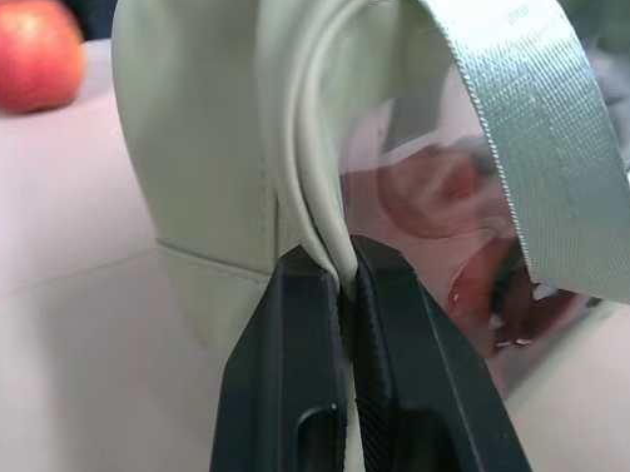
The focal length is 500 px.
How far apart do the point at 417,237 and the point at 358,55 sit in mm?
68

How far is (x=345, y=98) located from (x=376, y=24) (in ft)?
0.05

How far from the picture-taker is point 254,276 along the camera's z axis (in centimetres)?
11.9

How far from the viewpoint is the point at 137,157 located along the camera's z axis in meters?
0.12

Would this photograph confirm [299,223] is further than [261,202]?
No

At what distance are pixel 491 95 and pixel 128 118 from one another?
0.282ft

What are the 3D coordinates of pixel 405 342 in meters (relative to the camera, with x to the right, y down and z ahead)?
(0.012, 0.014, 0.066)

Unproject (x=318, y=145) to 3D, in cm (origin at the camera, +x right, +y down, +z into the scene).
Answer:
(0.1, -1.4, 7.7)

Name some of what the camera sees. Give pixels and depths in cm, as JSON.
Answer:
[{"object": "pale strap", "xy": [537, 132], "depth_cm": 9.1}]

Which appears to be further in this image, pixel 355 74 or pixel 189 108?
pixel 189 108

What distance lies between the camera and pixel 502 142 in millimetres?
91

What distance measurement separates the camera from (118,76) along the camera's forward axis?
0.394 ft

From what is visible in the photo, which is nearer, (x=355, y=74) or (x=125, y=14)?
(x=355, y=74)

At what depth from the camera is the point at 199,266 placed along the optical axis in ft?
0.43

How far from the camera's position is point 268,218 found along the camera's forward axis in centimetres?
10.6

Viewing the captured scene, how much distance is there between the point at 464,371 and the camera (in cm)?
6.5

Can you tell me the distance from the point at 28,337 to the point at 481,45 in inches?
7.77

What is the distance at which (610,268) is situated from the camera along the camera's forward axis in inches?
4.20
